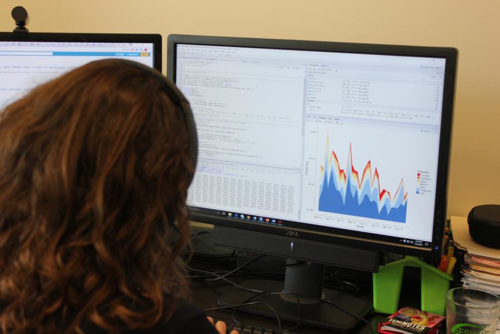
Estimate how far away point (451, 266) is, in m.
1.075
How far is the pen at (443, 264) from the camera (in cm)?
108.4
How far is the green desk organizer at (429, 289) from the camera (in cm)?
108.5
